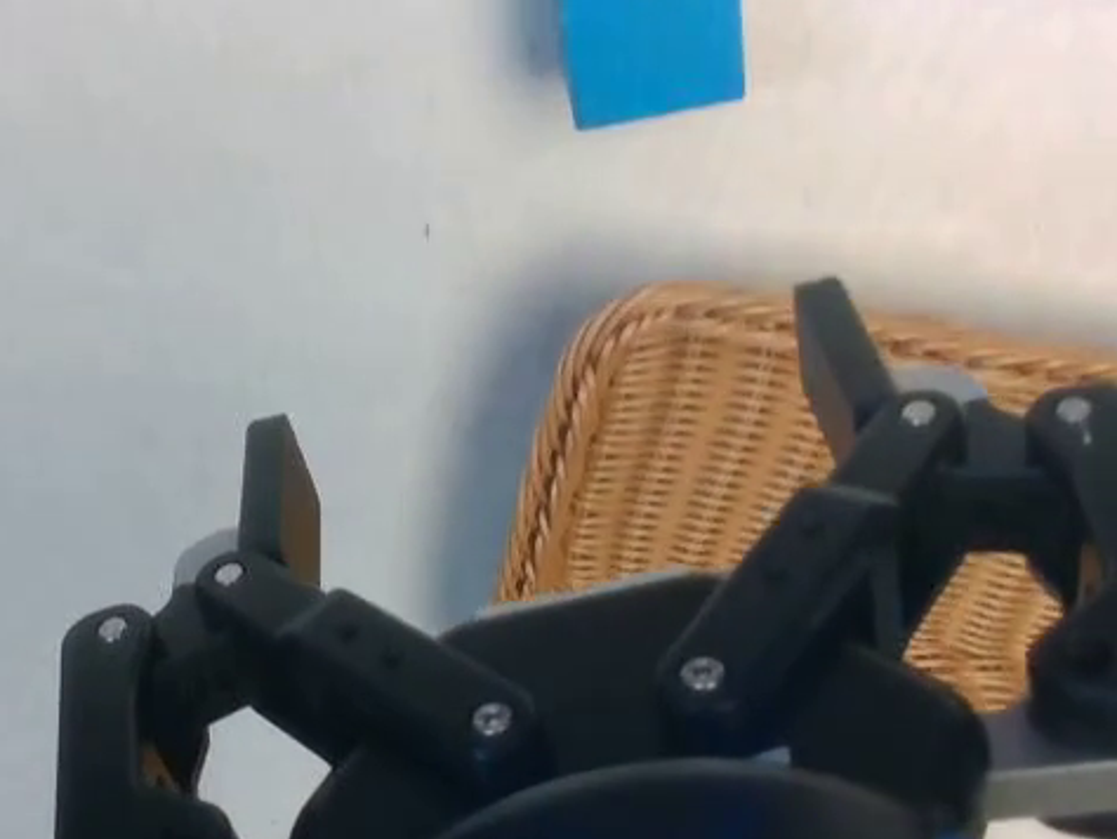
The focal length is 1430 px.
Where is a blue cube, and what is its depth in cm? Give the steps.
Position in the image: (649, 55)
Edge pixels: (563, 65), (744, 52)
Span in the image = sqrt((744 - 563)^2 + (65 - 52)^2) = 181 px
Physical span ≈ 4.9 cm
Distance from the camera = focal length * physical span / span in the image = 1430 * 4.9 / 181 = 38.7 cm
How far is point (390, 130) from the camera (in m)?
0.463
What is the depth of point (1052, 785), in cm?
14.1
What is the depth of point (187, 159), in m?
0.472
